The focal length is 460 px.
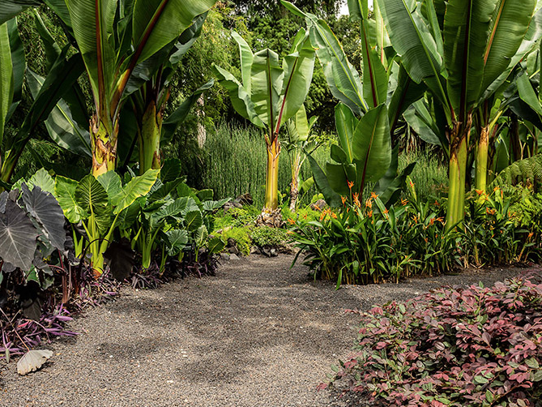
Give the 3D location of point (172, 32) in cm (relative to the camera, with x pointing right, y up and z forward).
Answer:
(-74, 129, 349)

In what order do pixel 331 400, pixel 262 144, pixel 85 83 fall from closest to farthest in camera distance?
pixel 331 400
pixel 85 83
pixel 262 144

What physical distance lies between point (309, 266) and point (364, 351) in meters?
2.23

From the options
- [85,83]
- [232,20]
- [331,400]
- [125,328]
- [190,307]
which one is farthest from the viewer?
[232,20]

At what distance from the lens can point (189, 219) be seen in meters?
4.08

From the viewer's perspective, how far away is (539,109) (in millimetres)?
4872

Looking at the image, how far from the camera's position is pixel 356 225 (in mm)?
3967

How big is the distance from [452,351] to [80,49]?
323 centimetres

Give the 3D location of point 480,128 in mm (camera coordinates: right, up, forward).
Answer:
(2390, 857, 5111)

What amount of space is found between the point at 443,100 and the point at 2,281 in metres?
3.93

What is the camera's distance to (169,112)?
808 cm

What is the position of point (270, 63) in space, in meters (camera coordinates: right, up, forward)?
(-0.01, 2.01, 6.59)

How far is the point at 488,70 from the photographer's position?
13.5 ft

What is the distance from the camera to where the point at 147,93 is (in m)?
4.50

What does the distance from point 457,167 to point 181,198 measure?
8.76 feet

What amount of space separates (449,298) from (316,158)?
26.0 ft

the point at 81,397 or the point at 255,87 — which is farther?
the point at 255,87

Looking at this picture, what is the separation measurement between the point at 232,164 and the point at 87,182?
598 cm

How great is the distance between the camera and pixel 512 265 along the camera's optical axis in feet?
15.2

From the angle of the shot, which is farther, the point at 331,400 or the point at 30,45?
the point at 30,45

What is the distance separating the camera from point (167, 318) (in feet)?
10.1

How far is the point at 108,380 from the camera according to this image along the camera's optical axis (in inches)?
86.2

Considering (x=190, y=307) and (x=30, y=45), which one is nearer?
(x=190, y=307)
